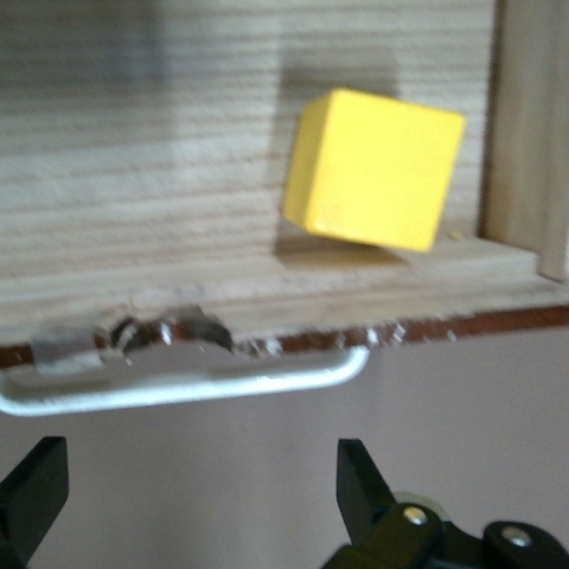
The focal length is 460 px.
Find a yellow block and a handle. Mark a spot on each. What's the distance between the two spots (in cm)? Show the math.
Yellow block: at (373, 157), depth ≈ 16.0 cm
Handle: at (320, 370), depth ≈ 20.1 cm
Difference in the image plane ≈ 8.2 cm
Depth difference = 20.1 - 16.0 = 4.1 cm
Total distance = sqrt(difference in the image plane^2 + depth difference^2) = sqrt(8.2^2 + 4.1^2) = 9.2 cm
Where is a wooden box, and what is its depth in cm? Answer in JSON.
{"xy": [68, 165], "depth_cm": 19.8}
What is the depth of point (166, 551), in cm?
38.3
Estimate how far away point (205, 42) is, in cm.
19.0
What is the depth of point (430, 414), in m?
0.377
